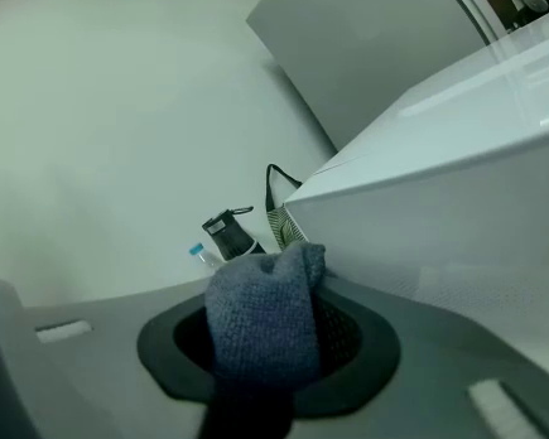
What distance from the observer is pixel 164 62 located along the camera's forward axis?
16.40 inches

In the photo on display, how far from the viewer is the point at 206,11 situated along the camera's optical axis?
1.570 feet

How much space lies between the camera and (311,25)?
0.347m

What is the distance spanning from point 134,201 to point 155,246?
0.387ft

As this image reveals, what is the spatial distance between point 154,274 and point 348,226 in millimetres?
460

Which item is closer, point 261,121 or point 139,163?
point 139,163

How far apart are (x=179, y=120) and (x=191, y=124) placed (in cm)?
3.4

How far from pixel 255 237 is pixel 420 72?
0.603 meters

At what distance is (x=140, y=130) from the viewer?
39.5cm

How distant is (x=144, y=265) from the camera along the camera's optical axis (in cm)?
39.3

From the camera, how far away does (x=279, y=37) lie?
0.407m

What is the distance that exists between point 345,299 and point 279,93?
731mm

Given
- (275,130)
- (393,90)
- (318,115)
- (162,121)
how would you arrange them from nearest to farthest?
(393,90)
(162,121)
(318,115)
(275,130)

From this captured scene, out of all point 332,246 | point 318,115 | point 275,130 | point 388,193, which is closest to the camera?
point 388,193

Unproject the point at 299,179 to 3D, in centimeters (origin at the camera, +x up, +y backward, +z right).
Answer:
(13.0, -61.4, 8.4)

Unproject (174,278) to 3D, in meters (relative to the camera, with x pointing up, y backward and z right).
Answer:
(-0.144, -0.422, -0.231)

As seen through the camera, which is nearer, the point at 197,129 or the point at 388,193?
the point at 388,193

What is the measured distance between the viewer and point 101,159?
350 millimetres

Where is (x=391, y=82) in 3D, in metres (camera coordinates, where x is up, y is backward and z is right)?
(0.328, -0.350, 0.299)

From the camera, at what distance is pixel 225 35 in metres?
0.516

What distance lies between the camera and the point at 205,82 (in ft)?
1.574

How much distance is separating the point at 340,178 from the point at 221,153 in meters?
0.476

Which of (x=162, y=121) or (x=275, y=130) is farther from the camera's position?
(x=275, y=130)
